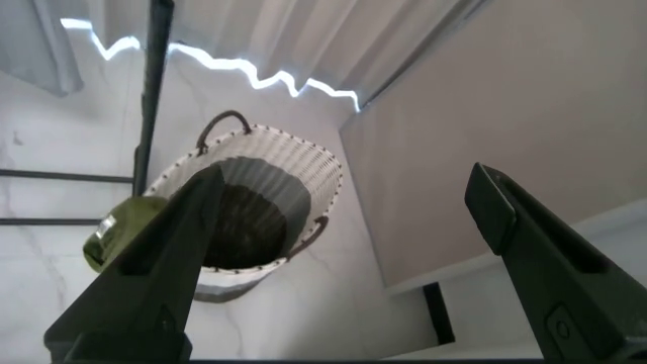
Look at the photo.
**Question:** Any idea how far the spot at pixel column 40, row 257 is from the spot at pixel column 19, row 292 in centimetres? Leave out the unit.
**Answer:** 9.1

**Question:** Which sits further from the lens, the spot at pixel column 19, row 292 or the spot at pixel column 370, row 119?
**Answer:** spot at pixel column 370, row 119

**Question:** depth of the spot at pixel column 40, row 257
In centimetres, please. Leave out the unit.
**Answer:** 84.3

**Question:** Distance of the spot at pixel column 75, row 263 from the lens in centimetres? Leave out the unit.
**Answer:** 87.2

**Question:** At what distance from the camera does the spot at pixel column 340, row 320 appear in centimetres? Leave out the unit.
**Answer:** 114.6

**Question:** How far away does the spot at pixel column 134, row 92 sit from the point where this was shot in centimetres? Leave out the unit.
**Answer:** 115.2

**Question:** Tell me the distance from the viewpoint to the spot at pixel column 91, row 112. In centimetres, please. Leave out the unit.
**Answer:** 105.1

